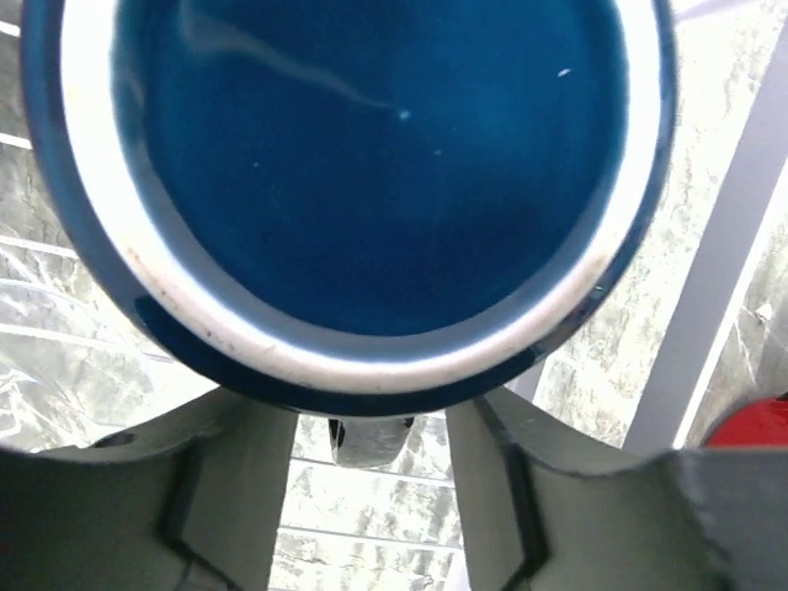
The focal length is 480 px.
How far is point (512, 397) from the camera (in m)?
0.102
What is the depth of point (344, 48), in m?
0.061
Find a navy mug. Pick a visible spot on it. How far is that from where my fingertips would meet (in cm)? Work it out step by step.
Where the fingertips would meet: pixel (373, 356), depth ≈ 14.9 cm
Navy mug: pixel (360, 206), depth ≈ 6.5 cm
Forward = object depth − fingertip depth = 6.5 − 14.9 = -8.4 cm
Right of the fingertips ≈ 0.2 cm
Down from the fingertips ≈ -3.0 cm
Total distance = √(forward² + right² + down²) = √((-8.4)² + 0.2² + (-3.0)²) = 8.9 cm
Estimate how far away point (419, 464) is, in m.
0.220
